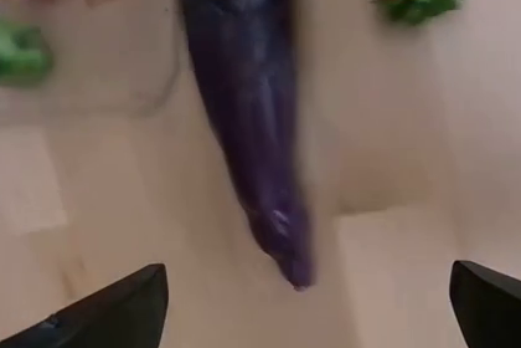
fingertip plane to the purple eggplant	5.4 centimetres
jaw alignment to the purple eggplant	left by 2.0 centimetres and up by 6.9 centimetres
